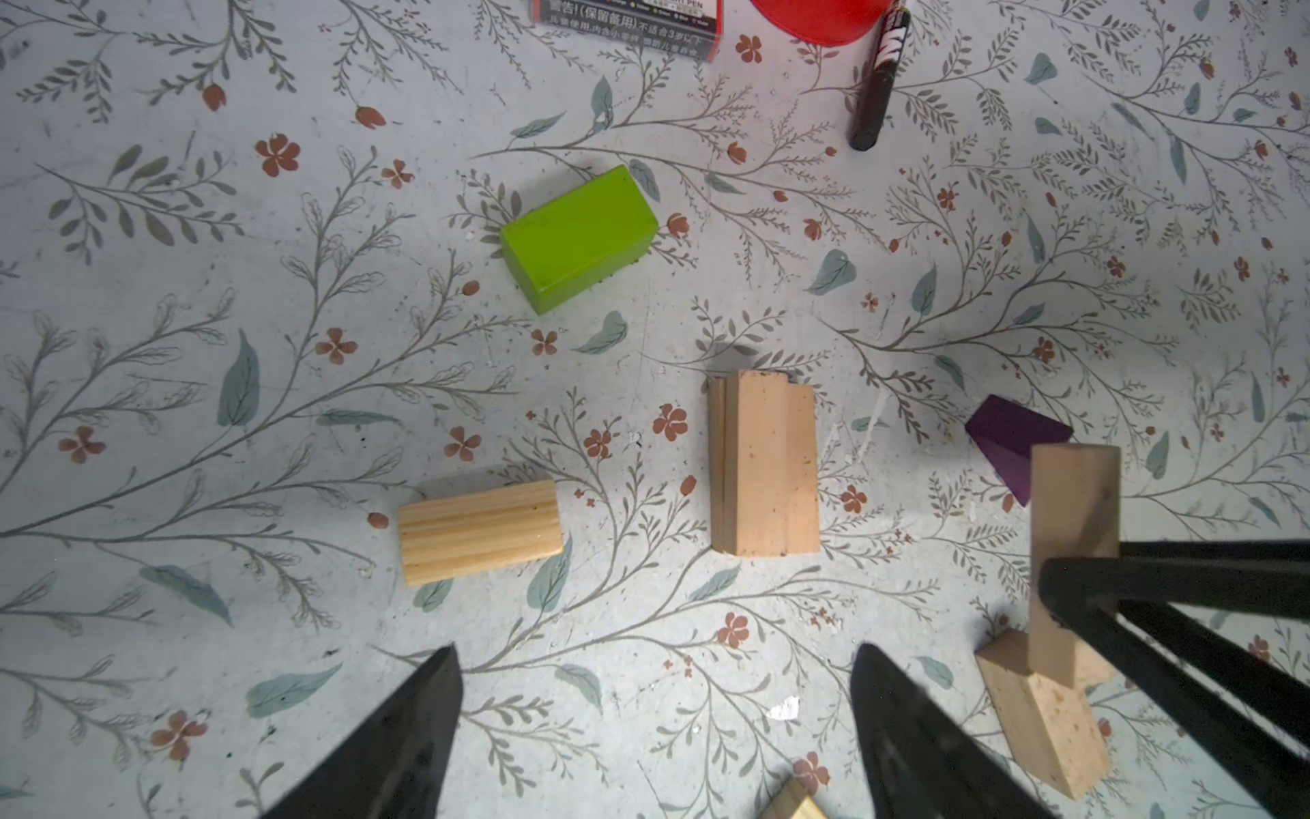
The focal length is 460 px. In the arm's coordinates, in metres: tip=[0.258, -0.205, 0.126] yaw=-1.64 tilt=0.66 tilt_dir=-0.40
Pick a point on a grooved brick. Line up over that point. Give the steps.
Grooved brick: pixel (477, 533)
Where the gripper would land: (589, 575)
Gap right in the picture ≈ -0.046 m
Gap up in the picture ≈ 0.020 m
Picture right, in the arm's axes = (cos(yaw), sin(yaw)) = (cos(-1.64), sin(-1.64)) = (-0.069, -0.998)
Picture up, in the arm's axes = (-sin(yaw), cos(yaw)) = (0.998, -0.069)
Move = gap right * picture right + gap up * picture up = -0.046 * (-0.069, -0.998) + 0.020 * (0.998, -0.069) = (0.023, 0.045) m
New position = tip + move = (0.258, -0.205) + (0.023, 0.045) = (0.281, -0.160) m
Length of the move = sqrt(0.023^2 + 0.045^2) = 0.051 m
Already lined up (within 0.02 m)? 0.051 >= 0.02, so no
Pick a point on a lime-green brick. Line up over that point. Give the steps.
Lime-green brick: pixel (576, 238)
Where the gripper would land: (589, 575)
Gap right in the picture ≈ -0.011 m
Gap up in the picture ≈ 0.131 m
Picture right, in the arm's axes = (cos(yaw), sin(yaw)) = (cos(-1.64), sin(-1.64)) = (-0.069, -0.998)
Picture up, in the arm's axes = (-sin(yaw), cos(yaw)) = (0.998, -0.069)
Move = gap right * picture right + gap up * picture up = -0.011 * (-0.069, -0.998) + 0.131 * (0.998, -0.069) = (0.131, 0.002) m
New position = tip + move = (0.258, -0.205) + (0.131, 0.002) = (0.389, -0.203) m
Length of the move = sqrt(0.131^2 + 0.002^2) = 0.131 m
Already lined up (within 0.02 m)? 0.131 >= 0.02, so no
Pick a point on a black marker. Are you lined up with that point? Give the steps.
Black marker: pixel (878, 78)
Where the gripper would land: (589, 575)
Gap right in the picture ≈ 0.155 m
Gap up in the picture ≈ 0.246 m
Picture right, in the arm's axes = (cos(yaw), sin(yaw)) = (cos(-1.64), sin(-1.64)) = (-0.069, -0.998)
Picture up, in the arm's axes = (-sin(yaw), cos(yaw)) = (0.998, -0.069)
Move = gap right * picture right + gap up * picture up = 0.155 * (-0.069, -0.998) + 0.246 * (0.998, -0.069) = (0.235, -0.172) m
New position = tip + move = (0.258, -0.205) + (0.235, -0.172) = (0.493, -0.377) m
Length of the move = sqrt(0.235^2 + (-0.172)^2) = 0.291 m
Lined up (within 0.02 m)? 0.291 >= 0.02, so no
